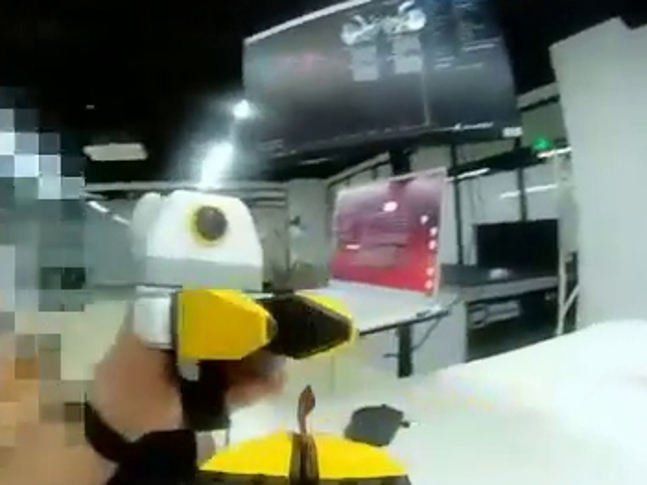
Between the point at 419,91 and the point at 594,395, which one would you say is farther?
the point at 419,91

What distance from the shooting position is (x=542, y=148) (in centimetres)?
321.9

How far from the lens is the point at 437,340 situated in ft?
7.361

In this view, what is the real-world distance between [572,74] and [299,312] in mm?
3087

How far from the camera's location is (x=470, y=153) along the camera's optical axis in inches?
161.82

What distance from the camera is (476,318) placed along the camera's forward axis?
2.167 m

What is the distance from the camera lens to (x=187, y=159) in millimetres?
4253

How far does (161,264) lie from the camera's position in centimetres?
21.5

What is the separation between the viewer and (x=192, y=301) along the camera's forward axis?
0.141 meters

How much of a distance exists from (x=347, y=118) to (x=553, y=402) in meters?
0.635

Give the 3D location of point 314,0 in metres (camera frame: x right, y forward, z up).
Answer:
(-0.042, 2.241, 1.611)

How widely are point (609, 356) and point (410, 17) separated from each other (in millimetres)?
805

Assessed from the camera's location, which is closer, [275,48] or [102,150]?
[275,48]

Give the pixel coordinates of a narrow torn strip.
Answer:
(305, 414)

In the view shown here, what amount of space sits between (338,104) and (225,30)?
2.305 metres

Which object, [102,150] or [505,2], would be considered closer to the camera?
[505,2]

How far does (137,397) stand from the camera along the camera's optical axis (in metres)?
0.209

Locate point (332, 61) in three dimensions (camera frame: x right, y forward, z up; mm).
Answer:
(23, 760, 381)
